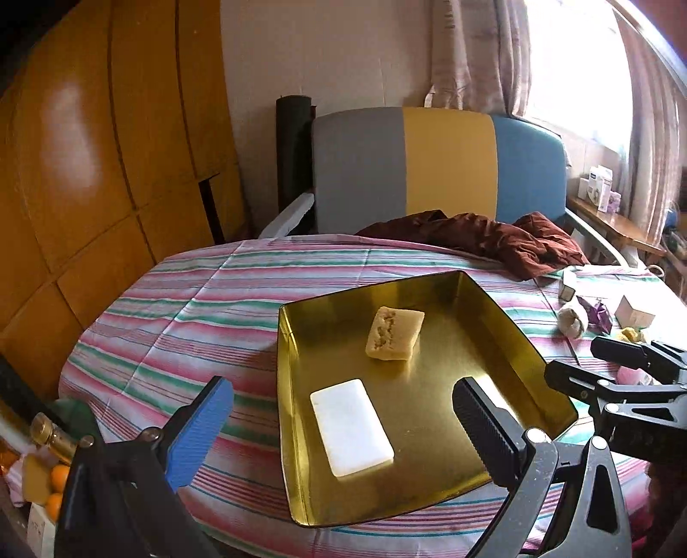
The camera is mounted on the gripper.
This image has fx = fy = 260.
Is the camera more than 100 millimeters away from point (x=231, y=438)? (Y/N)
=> Y
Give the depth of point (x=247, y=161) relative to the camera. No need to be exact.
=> approximately 1239 millimeters
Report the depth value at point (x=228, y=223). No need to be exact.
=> approximately 1212 millimeters
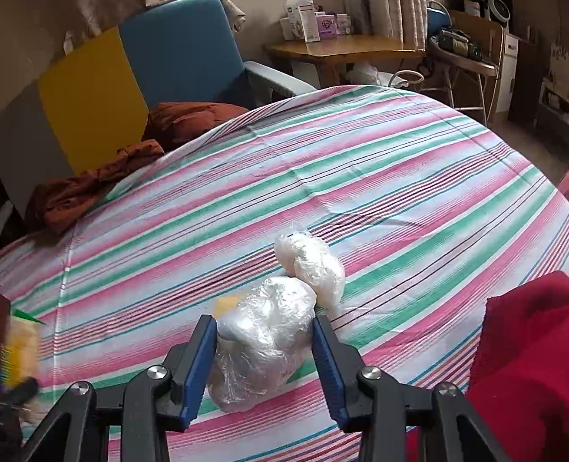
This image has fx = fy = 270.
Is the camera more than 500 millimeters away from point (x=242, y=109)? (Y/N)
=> Y
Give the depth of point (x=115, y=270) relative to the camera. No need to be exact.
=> approximately 283 millimeters
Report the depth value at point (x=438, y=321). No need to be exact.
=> approximately 189 millimeters
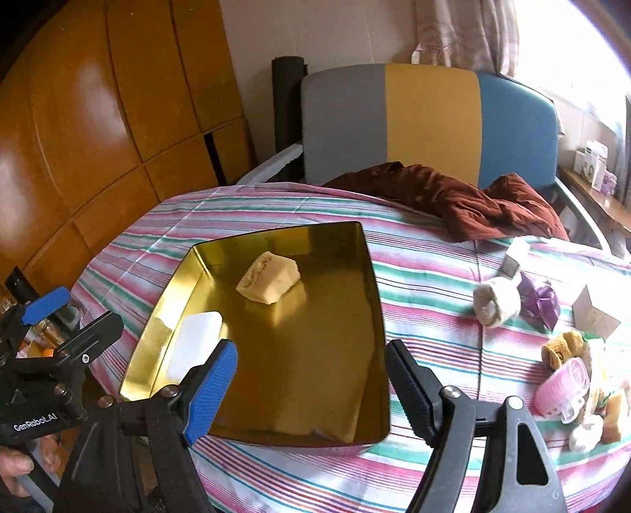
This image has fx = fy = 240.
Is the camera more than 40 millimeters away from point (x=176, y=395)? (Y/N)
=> Y
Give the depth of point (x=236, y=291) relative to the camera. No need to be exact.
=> approximately 357 millimeters
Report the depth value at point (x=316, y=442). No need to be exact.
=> approximately 189 millimeters
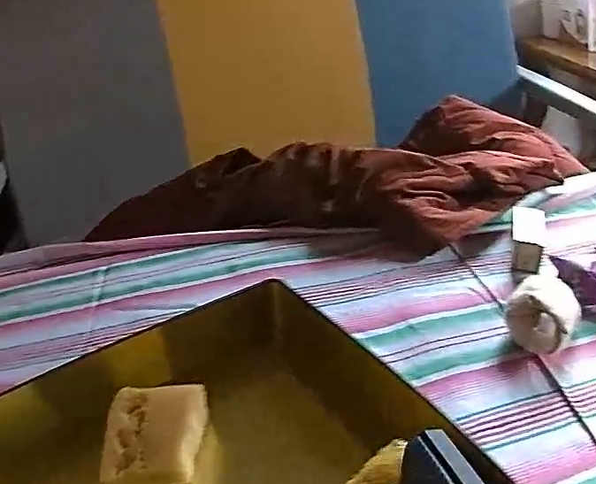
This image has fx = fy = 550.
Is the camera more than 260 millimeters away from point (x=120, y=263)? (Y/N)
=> Y
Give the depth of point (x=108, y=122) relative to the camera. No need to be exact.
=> approximately 994 millimeters
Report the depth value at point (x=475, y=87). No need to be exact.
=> approximately 1107 millimeters
